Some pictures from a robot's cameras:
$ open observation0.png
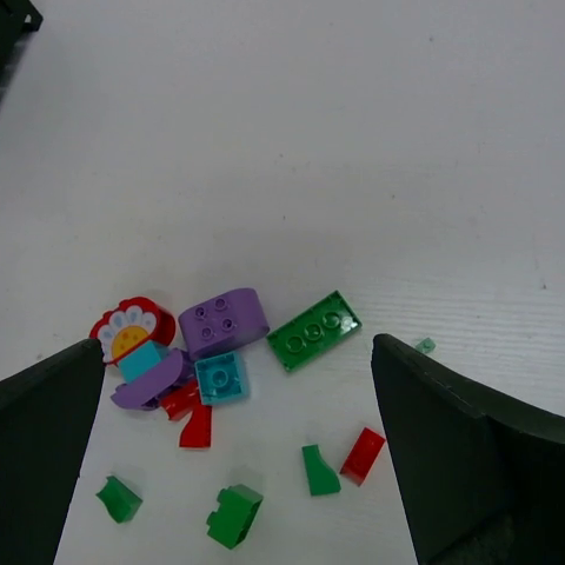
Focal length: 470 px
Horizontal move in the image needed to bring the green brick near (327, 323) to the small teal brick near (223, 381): left.
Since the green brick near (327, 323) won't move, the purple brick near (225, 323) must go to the right in the image to meet it.
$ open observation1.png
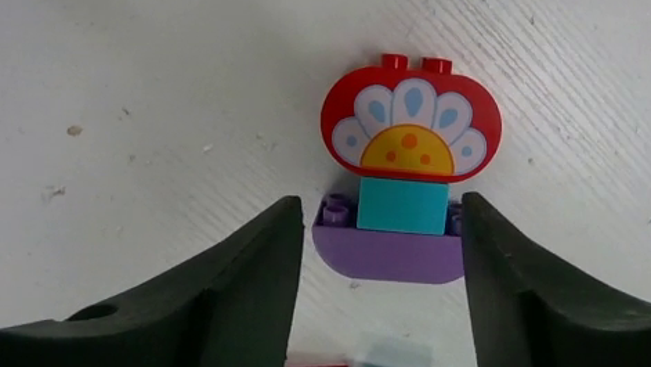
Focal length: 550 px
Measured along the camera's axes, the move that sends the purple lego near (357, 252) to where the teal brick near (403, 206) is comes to 1.7 cm to the right, 1.9 cm up and 1.2 cm back.
